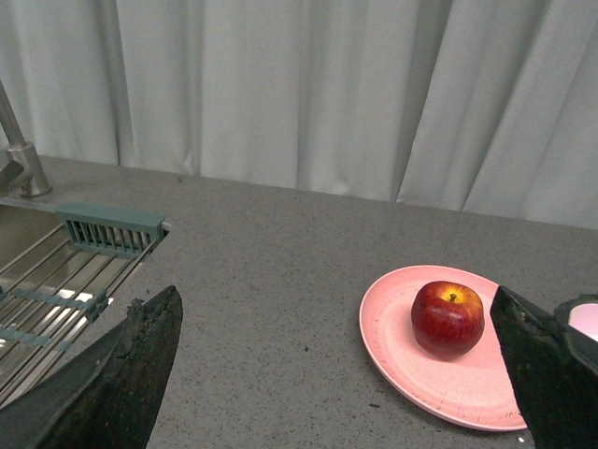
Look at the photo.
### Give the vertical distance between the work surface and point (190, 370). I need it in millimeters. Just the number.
0

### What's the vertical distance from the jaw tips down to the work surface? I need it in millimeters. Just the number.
280

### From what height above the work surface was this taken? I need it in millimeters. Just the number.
350

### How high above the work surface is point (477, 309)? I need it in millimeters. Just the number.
75

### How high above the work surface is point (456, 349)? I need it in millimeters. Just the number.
38

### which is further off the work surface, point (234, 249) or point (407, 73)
point (407, 73)

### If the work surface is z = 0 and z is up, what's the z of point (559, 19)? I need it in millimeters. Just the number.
331

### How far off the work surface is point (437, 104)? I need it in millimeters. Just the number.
203

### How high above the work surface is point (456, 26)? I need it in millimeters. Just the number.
315

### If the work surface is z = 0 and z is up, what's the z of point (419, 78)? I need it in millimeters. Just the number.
235

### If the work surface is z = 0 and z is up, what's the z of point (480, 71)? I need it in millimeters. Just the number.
255

